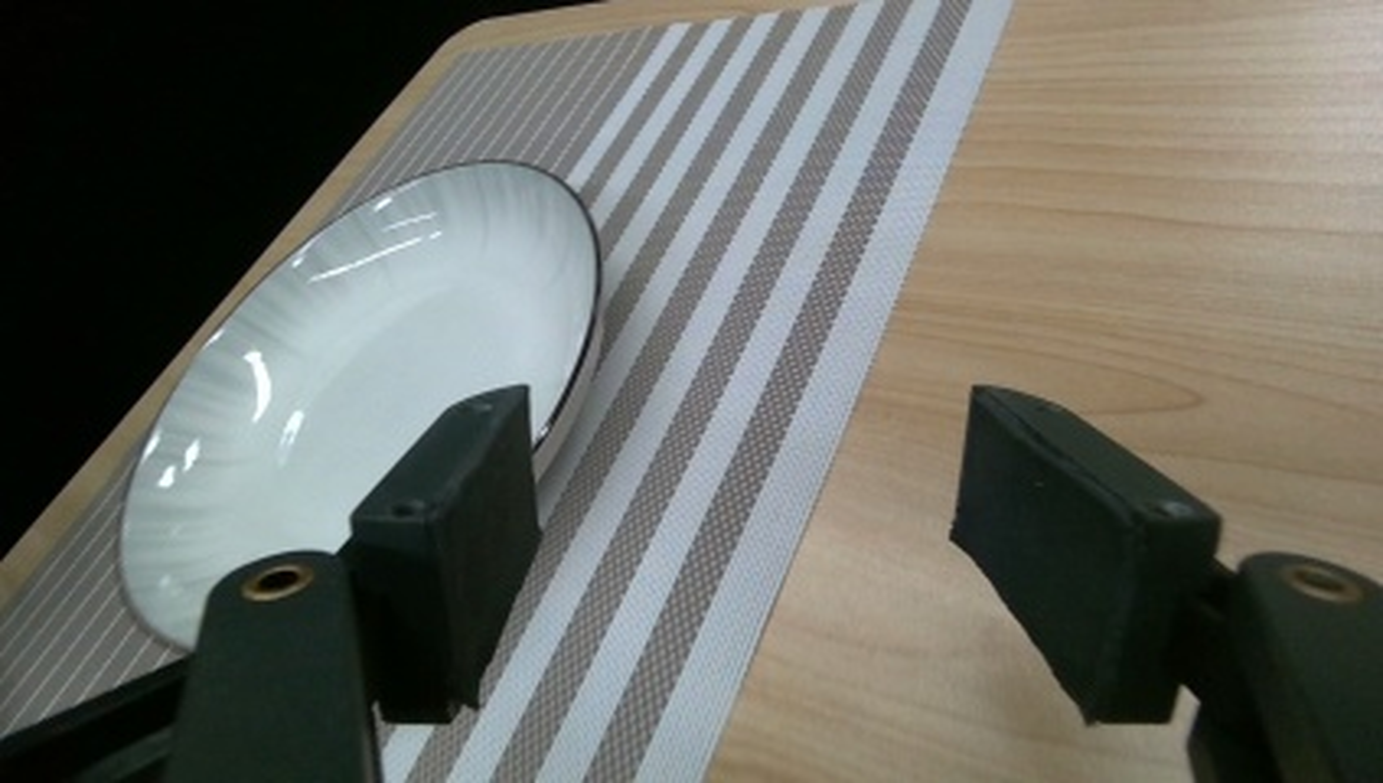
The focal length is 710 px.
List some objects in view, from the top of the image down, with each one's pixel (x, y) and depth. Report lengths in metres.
1. striped placemat: [758, 190]; 0.240 m
2. white oval plate: [448, 285]; 0.271 m

